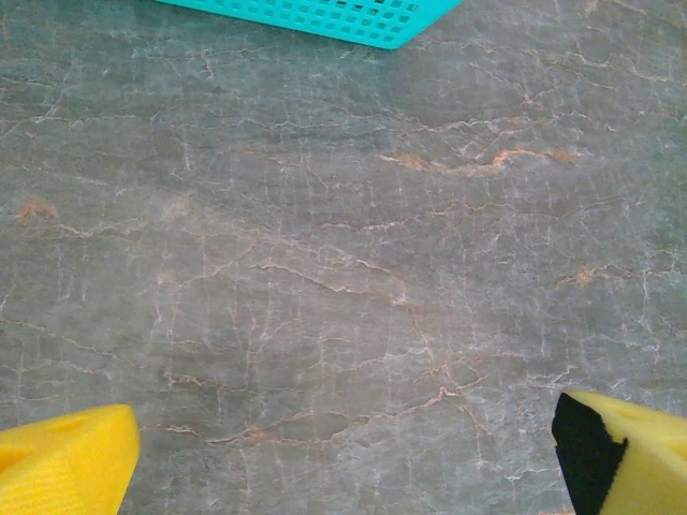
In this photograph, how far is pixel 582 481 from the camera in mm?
85

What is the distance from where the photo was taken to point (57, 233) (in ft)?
0.78

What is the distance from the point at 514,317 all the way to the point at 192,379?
8.79 inches

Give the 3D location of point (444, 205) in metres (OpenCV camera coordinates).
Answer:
(0.078, -0.039, 0.308)

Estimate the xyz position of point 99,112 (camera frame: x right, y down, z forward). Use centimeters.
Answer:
(-14.7, -9.0, 25.7)

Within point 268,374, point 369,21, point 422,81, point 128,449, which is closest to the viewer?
point 128,449

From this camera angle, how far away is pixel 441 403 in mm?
279

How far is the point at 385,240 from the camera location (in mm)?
291

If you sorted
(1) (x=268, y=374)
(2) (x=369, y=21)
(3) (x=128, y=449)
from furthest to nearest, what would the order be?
(2) (x=369, y=21), (1) (x=268, y=374), (3) (x=128, y=449)

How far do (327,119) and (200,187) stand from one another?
0.10 m

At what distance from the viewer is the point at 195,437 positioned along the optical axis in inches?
9.34

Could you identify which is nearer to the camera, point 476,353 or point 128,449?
point 128,449

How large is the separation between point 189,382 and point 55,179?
0.464ft

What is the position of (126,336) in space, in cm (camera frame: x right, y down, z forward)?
(-12.0, 4.4, 23.8)

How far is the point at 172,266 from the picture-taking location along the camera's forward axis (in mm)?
251

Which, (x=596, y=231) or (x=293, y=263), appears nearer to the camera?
(x=293, y=263)

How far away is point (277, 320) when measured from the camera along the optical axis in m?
0.26

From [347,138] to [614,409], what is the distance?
249mm

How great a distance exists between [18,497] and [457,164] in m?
0.31

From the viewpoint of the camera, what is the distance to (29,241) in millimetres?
234

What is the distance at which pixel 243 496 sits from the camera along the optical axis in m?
0.24

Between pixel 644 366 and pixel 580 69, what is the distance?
0.26m

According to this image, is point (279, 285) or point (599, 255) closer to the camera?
point (279, 285)
